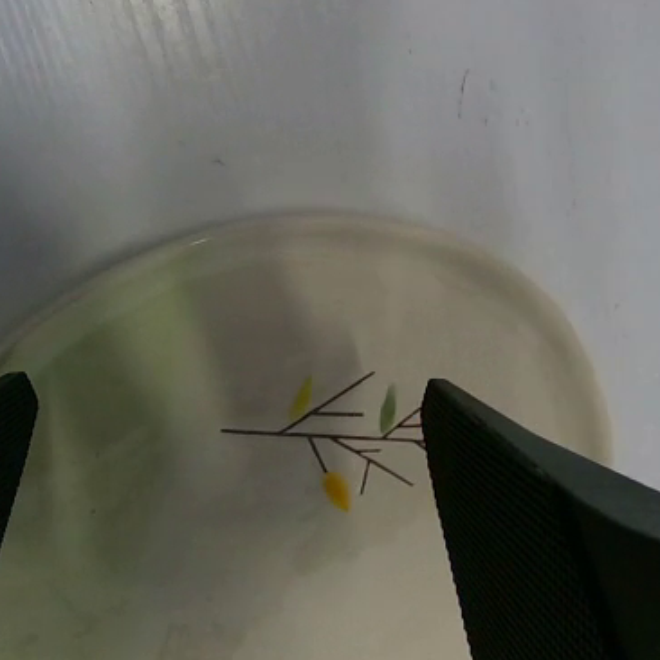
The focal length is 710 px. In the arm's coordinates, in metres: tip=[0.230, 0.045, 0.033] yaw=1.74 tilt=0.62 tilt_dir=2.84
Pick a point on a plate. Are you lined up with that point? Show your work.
Plate: pixel (224, 559)
Spot straight below the gripper: (200, 350)
Offset right in the picture ≈ 0.005 m
Offset up in the picture ≈ -0.064 m
Picture right, in the arm's axes = (cos(yaw), sin(yaw)) = (cos(1.74), sin(1.74)) = (-0.168, 0.986)
Picture up, in the arm's axes = (-sin(yaw), cos(yaw)) = (-0.986, -0.168)
Move = offset right × picture right + offset up × picture up = 0.005 × (-0.168, 0.986) + (-0.064) × (-0.986, -0.168) = (0.062, 0.016) m
Goal = tip + move = (0.230, 0.045) + (0.062, 0.016) = (0.292, 0.061) m
Length of the move = √(0.062² + 0.016²) = 0.064 m
Lined up (within 0.02 m)? 0.064 ≥ 0.02, so no
